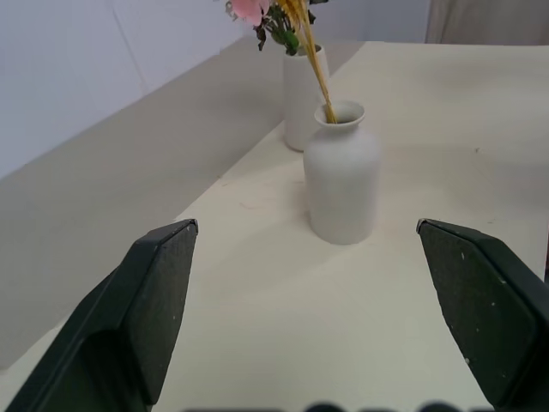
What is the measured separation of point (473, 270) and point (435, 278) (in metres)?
0.021

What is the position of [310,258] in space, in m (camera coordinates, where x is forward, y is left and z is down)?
(0.359, -0.038, 0.054)

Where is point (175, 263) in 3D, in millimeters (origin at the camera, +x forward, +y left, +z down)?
(83, 24, 14)

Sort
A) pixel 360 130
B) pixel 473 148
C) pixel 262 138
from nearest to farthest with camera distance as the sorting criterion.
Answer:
pixel 360 130 < pixel 473 148 < pixel 262 138

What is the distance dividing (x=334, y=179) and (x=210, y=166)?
0.851ft

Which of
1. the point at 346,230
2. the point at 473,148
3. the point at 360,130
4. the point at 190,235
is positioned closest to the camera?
the point at 190,235

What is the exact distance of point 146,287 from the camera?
0.065 m

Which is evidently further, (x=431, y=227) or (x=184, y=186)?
(x=184, y=186)

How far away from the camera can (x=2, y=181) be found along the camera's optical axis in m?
0.585

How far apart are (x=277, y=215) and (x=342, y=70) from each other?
445 mm

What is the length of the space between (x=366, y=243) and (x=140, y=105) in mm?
602

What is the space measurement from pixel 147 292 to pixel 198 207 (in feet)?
1.289

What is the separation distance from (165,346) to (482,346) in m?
0.069

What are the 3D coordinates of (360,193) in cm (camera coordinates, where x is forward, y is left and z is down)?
(32.0, -8.1, -1.3)

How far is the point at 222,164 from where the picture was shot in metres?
0.517

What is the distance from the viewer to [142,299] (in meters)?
0.064

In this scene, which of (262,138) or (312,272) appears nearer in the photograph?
(312,272)

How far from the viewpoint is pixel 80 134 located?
67.8 cm

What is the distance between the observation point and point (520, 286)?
0.063 m

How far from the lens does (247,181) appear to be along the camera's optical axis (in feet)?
1.557

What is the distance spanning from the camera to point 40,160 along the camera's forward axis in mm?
619

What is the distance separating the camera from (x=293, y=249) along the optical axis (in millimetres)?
371
